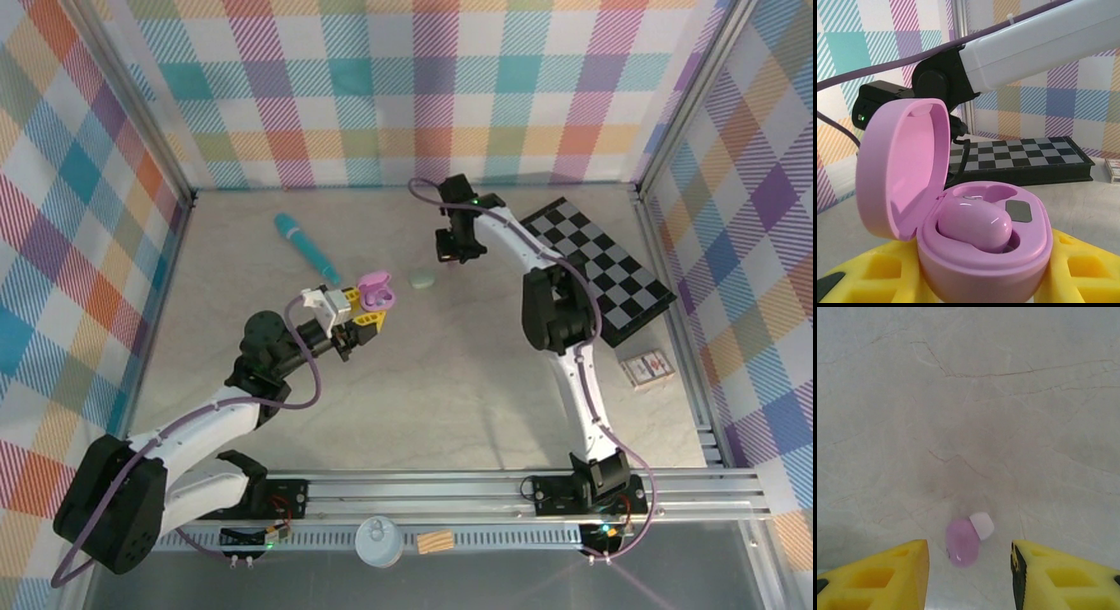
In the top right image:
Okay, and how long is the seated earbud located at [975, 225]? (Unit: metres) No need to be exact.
0.02 m
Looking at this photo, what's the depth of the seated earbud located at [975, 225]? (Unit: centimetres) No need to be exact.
7 cm
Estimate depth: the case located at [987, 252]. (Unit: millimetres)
67 mm
